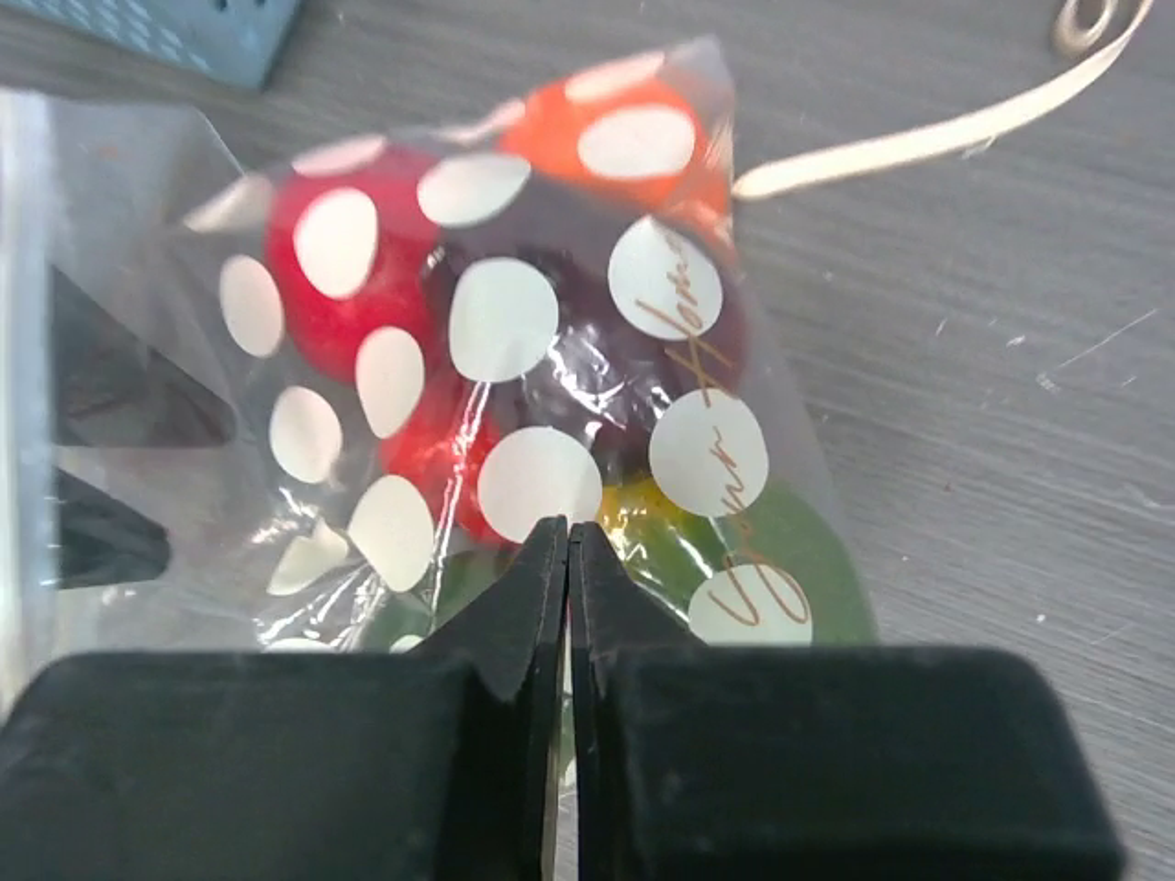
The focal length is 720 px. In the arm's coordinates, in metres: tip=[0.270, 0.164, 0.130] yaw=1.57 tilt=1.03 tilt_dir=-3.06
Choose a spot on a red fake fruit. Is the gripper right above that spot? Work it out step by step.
Red fake fruit: pixel (349, 237)
Where the gripper would land: (617, 543)
Error right in the picture ≈ -0.061 m
Error up in the picture ≈ 0.079 m
Picture right, in the arm's axes = (cos(yaw), sin(yaw)) = (cos(1.57), sin(1.57)) = (0.001, 1.000)
Picture up, in the arm's axes = (-sin(yaw), cos(yaw)) = (-1.000, 0.001)
Move = error right × picture right + error up × picture up = -0.061 × (0.001, 1.000) + 0.079 × (-1.000, 0.001) = (-0.079, -0.061) m
Goal = tip + move = (0.270, 0.164) + (-0.079, -0.061) = (0.191, 0.103) m
Distance to move = √((-0.079)² + (-0.061)²) = 0.100 m
Lined up (within 0.02 m)? 0.100 ≥ 0.02, so no
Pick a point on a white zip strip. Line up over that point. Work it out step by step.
White zip strip: pixel (891, 151)
Where the gripper would land: (617, 543)
Error right in the picture ≈ 0.104 m
Error up in the picture ≈ 0.142 m
Picture right, in the arm's axes = (cos(yaw), sin(yaw)) = (cos(1.57), sin(1.57)) = (0.001, 1.000)
Picture up, in the arm's axes = (-sin(yaw), cos(yaw)) = (-1.000, 0.001)
Move = error right × picture right + error up × picture up = 0.104 × (0.001, 1.000) + 0.142 × (-1.000, 0.001) = (-0.142, 0.104) m
Goal = tip + move = (0.270, 0.164) + (-0.142, 0.104) = (0.128, 0.268) m
Distance to move = √((-0.142)² + 0.104²) = 0.176 m
Already lined up (within 0.02 m)? 0.176 ≥ 0.02, so no
